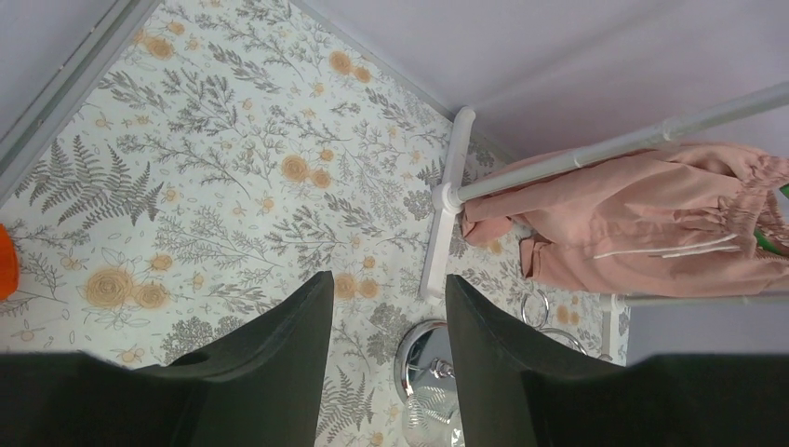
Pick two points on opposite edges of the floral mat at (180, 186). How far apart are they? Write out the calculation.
Actual size ≈ 49.8 cm
Edges: (50, 147), (422, 260)
Size in pixels = √((422 − 50)² + (260 − 147)²) = 389 px
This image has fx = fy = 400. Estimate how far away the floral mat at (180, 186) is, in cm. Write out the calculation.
Depth = focal length × actual size ÷ size in pixels = 400 × 49.8 ÷ 389 = 51.2 cm
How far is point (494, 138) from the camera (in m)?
0.806
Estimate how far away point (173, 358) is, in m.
0.454
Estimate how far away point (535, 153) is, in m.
0.814
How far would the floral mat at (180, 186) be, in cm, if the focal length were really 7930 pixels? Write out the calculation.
Depth = focal length × actual size ÷ size in pixels = 7930 × 49.8 ÷ 389 = 1015.2 cm
